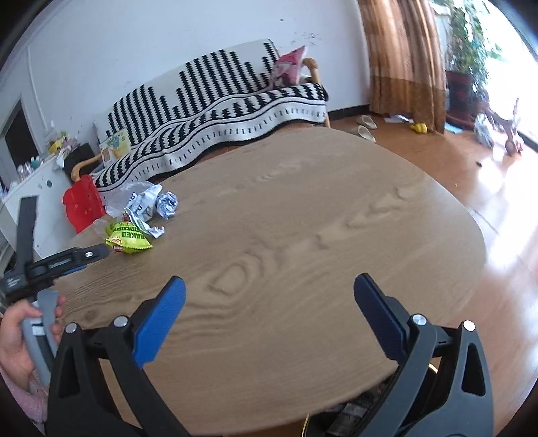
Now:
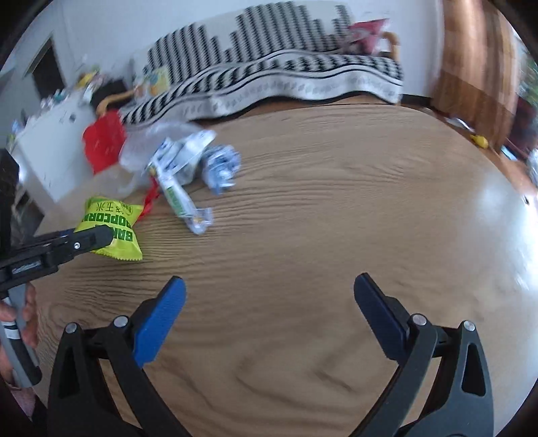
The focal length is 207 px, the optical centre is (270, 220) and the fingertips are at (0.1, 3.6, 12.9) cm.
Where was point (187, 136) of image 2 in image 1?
[146, 189]
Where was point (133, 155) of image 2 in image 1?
[114, 207]
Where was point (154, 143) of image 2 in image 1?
[127, 197]
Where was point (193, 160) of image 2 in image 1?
[151, 203]
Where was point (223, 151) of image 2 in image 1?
[167, 194]
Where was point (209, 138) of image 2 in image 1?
[159, 188]
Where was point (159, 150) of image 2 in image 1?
[130, 200]
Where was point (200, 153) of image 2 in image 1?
[154, 198]
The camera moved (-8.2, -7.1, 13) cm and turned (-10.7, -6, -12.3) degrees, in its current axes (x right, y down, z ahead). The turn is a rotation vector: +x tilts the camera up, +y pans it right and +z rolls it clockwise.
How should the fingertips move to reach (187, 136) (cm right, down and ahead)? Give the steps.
Match in image 1: (146, 189)
Lens distortion: too large to triangulate
Depth by eye: about 23.5 cm
Right of the camera: about -10.7 cm
Down from the camera: about -10.9 cm
Offset = (right, down, depth) - fingertips = (-10.7, -10.9, 23.5) - (0.1, 3.6, 12.9) = (-10.8, -14.5, 10.6) cm
Between the fingers? no
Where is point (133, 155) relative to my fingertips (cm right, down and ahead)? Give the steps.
Match in image 1: (114, 207)
Lens distortion: too large to triangulate
Depth by eye: about 22.5 cm
Right of the camera: about -18.6 cm
Down from the camera: about -8.9 cm
Offset = (right, down, depth) - fingertips = (-18.6, -8.9, 22.5) - (0.1, 3.6, 12.9) = (-18.7, -12.5, 9.6) cm
Between the fingers? no
